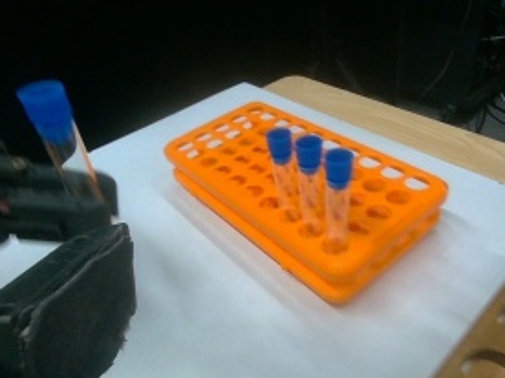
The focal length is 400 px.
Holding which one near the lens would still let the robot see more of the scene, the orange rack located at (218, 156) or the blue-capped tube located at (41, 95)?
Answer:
the blue-capped tube
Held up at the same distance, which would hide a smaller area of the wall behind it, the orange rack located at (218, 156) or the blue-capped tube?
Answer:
the blue-capped tube
